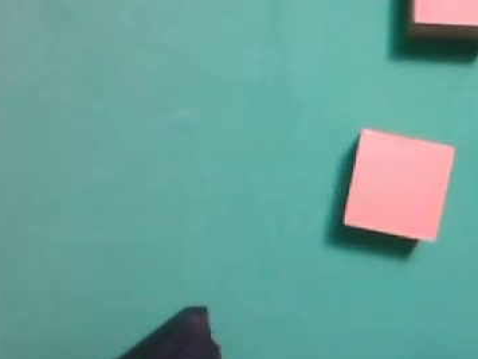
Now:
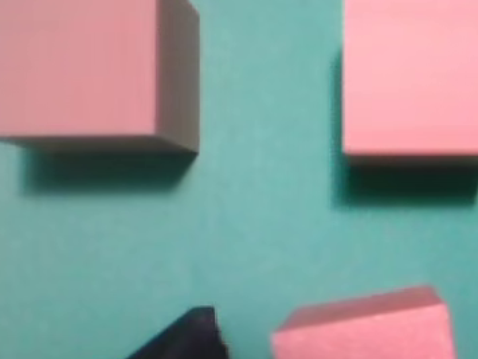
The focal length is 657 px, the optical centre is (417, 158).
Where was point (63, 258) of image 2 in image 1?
[410, 97]
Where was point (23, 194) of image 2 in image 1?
[388, 58]
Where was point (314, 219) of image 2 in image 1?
out of view
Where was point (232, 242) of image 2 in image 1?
out of view
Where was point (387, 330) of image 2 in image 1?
out of view
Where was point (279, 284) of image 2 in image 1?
out of view
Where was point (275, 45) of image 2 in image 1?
out of view
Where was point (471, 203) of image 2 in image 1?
out of view
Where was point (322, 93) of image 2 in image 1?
out of view
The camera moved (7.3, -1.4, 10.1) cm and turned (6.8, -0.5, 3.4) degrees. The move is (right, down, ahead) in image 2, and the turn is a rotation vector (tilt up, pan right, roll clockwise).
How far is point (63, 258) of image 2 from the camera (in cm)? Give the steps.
Match in image 1: (410, 97)
Lens distortion: small
Without the rotation = (410, 97) rotated by (-6.8, 0.5, -3.4) degrees = (414, 175)
Disparity in x = 414 - 63 = 351 px
Pixels from centre = 414 - 417 = -3 px
Depth = (focal length * move right - pixels from centre * move ahead) / disparity = (657 * 7.3 - (-3) * 10.1) / 351 = (4796.1 - (-30.3)) / 351 = 4826.4 / 351 = 13.8 cm
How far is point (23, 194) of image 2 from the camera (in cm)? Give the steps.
Match in image 1: (388, 58)
Lens distortion: small
Without the rotation = (388, 58) rotated by (-6.8, 0.5, -3.4) degrees = (391, 138)
Disparity in x = 391 - 23 = 368 px
Pixels from centre = 391 - 417 = -26 px
Depth = (focal length * move right - pixels from centre * move ahead) / disparity = (657 * 7.3 - (-26) * 10.1) / 368 = (4796.1 - (-262.6)) / 368 = 5058.7 / 368 = 13.7 cm
